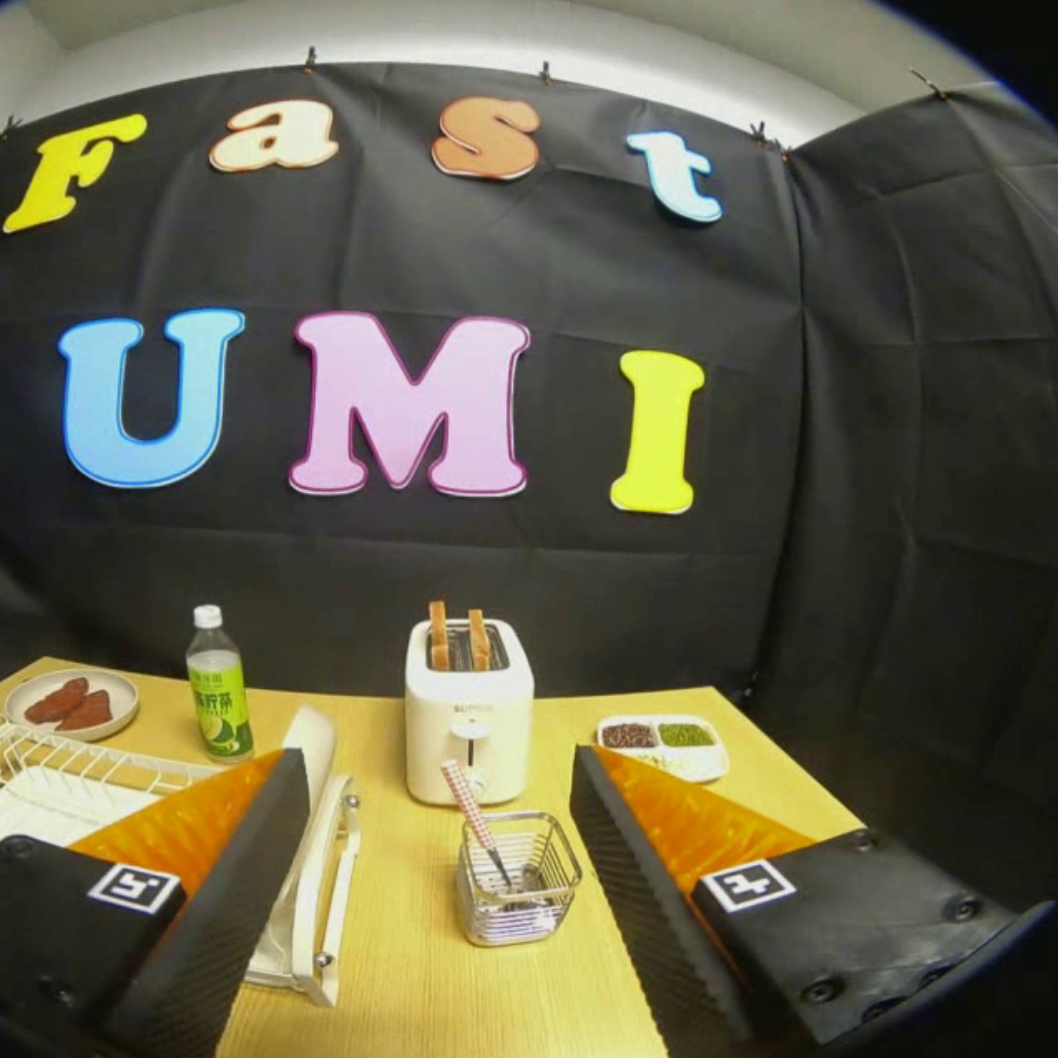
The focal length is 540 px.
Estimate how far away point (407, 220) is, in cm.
69.4
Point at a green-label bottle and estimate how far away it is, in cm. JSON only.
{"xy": [211, 658], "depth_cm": 51.0}
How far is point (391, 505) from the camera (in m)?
0.78
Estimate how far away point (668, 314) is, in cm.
76.9
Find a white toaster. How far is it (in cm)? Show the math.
Pixel: (470, 708)
Opposite edges: (406, 712), (530, 712)
Size in the image = 530 - 406 = 124 px
Actual size ≈ 11.2 cm
Depth = focal length × actual size / size in the image = 540 × 11.2 / 124 = 48.8 cm
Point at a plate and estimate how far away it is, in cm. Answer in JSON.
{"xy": [698, 766], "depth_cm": 51.9}
